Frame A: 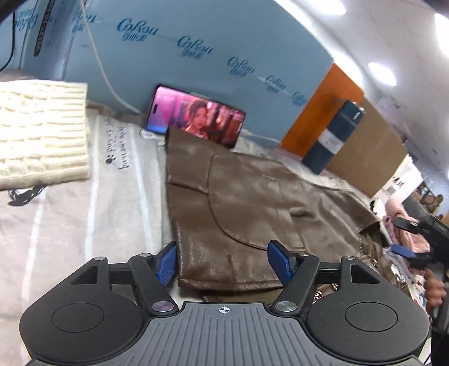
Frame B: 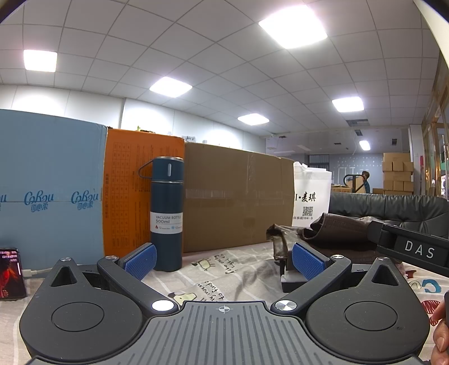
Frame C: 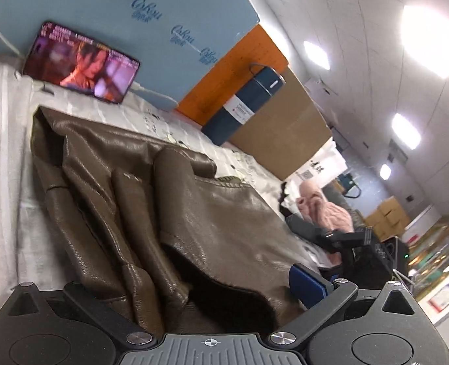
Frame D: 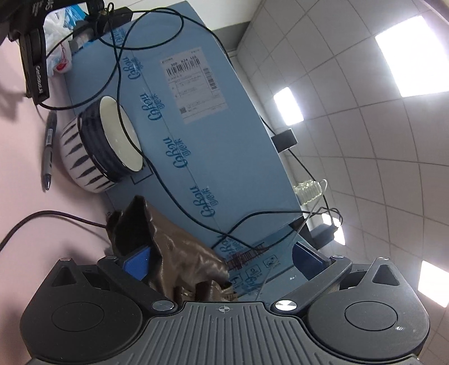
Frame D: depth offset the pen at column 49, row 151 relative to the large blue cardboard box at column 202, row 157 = -14.9 centimetres
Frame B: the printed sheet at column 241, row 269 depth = 36.1 centimetres
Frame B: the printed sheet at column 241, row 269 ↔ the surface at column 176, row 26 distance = 252.5 centimetres
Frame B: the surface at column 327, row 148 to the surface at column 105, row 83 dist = 568.0 centimetres
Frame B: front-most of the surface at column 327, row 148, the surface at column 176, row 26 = the surface at column 176, row 26
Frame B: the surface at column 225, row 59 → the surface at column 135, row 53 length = 126.4 centimetres
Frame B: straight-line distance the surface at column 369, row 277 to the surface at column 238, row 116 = 500.3 centimetres
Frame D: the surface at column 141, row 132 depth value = 30.3 centimetres
